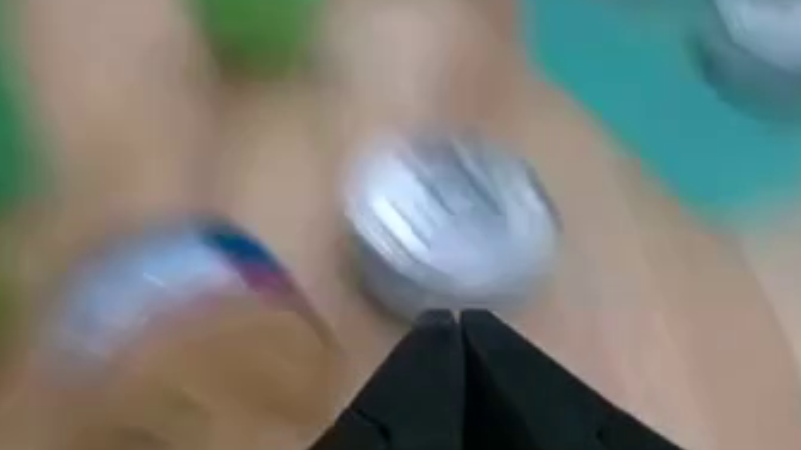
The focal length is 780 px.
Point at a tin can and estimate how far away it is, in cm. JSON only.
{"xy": [199, 360], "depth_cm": 23.1}
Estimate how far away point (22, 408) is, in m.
0.271
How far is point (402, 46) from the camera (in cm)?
44.7
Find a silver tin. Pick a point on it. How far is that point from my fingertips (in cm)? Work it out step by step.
Where the fingertips would meet: pixel (451, 340), depth ≈ 10.9 cm
Silver tin: pixel (450, 209), depth ≈ 31.0 cm
Forward = object depth - fingertip depth = 31.0 - 10.9 = 20.1 cm
Right of the fingertips ≈ 1.9 cm
Down from the fingertips ≈ -1.8 cm
Total distance = √(forward² + right² + down²) = √(20.1² + 1.9² + (-1.8)²) = 20.3 cm
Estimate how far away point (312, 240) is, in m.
0.337
